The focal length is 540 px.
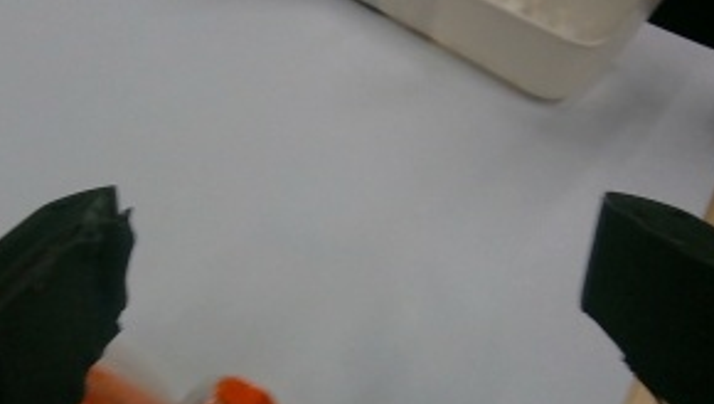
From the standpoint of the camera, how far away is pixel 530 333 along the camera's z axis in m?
0.249

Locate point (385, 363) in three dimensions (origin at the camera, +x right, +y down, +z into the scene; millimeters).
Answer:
(11, 66, 222)

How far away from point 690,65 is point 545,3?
13.6cm

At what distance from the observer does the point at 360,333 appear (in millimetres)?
229

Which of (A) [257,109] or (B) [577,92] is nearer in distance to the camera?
(A) [257,109]

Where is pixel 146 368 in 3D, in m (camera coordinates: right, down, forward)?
(-0.080, 0.063, 0.195)

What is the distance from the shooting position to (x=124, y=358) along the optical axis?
19.6cm

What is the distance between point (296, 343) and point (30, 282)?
166mm

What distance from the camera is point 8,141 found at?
0.257 meters

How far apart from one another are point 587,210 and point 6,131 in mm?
322

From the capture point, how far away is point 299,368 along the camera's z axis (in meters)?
0.211

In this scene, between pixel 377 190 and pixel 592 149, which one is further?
pixel 592 149

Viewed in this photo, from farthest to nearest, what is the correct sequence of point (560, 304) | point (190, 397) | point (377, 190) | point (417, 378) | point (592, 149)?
point (592, 149)
point (377, 190)
point (560, 304)
point (417, 378)
point (190, 397)

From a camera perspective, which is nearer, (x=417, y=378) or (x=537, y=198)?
(x=417, y=378)

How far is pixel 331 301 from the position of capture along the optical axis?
0.236 meters

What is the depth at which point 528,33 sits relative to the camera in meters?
0.355

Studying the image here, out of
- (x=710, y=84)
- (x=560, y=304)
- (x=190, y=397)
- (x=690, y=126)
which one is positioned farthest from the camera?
(x=710, y=84)

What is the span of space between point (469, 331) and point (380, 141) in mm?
127

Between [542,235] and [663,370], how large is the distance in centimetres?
22.4

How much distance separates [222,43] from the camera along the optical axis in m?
0.360

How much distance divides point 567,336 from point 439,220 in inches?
3.17

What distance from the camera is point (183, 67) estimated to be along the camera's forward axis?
1.087 feet

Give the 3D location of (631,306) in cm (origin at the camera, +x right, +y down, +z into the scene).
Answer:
(4.1, 1.6, 8.4)
